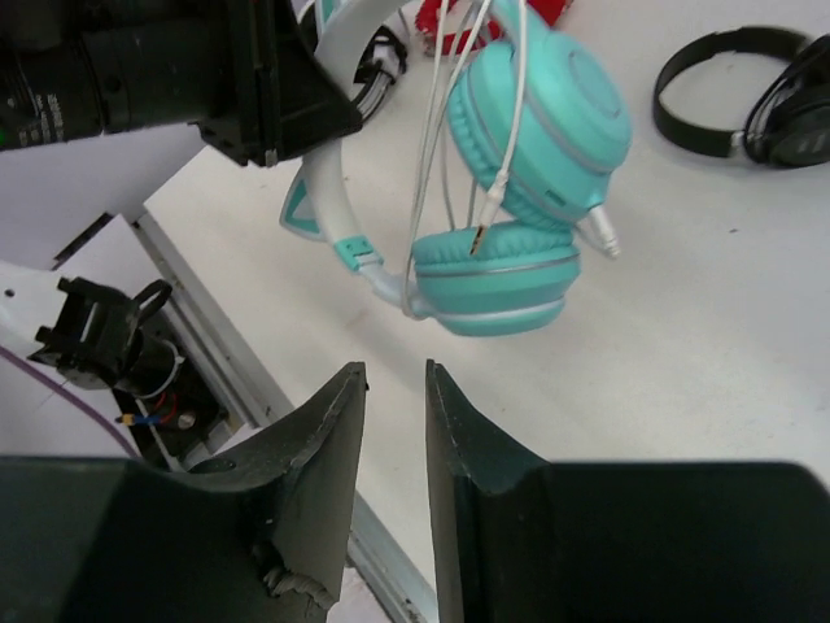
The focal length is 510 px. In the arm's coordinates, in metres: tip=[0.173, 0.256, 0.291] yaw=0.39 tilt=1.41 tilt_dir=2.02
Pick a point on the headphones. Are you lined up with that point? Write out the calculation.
Headphones: pixel (785, 133)
Where the gripper would land, going straight down: (529, 514)
Offset right in the picture ~ 0.232 m
Offset up in the picture ~ 0.258 m
Picture right, in the arm's axes = (cos(yaw), sin(yaw)) = (cos(0.39), sin(0.39)) = (0.925, 0.380)
Picture up, in the arm's axes = (-sin(yaw), cos(yaw)) = (-0.380, 0.925)
Move = offset right * picture right + offset up * picture up = 0.232 * (0.925, 0.380) + 0.258 * (-0.380, 0.925) = (0.117, 0.327) m
New position = tip + move = (0.173, 0.256) + (0.117, 0.327) = (0.290, 0.583) m
Length of the move = sqrt(0.117**2 + 0.327**2) = 0.347 m
Lined up (within 0.02 m)? 0.347 >= 0.02, so no
